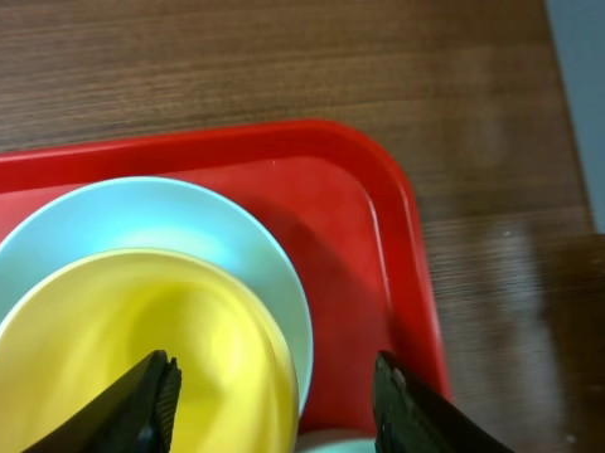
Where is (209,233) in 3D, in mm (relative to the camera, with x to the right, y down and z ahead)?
(-34, 3, 150)

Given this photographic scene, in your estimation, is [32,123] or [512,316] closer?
[32,123]

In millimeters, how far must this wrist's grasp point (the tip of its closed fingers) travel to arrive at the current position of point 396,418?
31

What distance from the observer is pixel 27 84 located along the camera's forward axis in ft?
0.63

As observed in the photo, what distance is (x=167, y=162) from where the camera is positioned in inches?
7.44

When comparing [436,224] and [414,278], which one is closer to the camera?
[414,278]

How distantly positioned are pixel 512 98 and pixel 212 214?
0.18 metres

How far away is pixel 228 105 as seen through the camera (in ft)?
0.68

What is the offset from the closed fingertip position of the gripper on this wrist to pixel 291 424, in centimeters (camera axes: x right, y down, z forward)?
(0.5, 1.2, 0.0)

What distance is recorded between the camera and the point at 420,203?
0.700ft

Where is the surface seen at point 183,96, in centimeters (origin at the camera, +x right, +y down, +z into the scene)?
(-6.0, -6.6, 20.3)

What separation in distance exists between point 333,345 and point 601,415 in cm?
14.0

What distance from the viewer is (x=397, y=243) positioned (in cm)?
19.7

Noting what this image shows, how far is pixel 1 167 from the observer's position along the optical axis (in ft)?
0.56

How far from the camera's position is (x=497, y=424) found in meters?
0.20

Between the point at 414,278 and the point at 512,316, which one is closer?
the point at 414,278

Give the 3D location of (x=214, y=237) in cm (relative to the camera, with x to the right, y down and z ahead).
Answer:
(-3.3, 0.4, 15.0)

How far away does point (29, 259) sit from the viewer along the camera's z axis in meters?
0.14

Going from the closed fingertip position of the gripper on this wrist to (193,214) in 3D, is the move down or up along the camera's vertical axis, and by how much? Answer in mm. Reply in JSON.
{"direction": "up", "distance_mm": 38}

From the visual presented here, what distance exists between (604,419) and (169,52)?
0.937 feet

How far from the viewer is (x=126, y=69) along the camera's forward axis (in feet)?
0.66

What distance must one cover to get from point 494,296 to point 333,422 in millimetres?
102

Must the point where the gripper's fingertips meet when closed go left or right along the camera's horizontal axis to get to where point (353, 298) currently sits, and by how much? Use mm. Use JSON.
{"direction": "right", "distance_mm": 31}

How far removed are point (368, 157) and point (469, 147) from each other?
0.06 m

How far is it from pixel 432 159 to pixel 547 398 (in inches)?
5.18
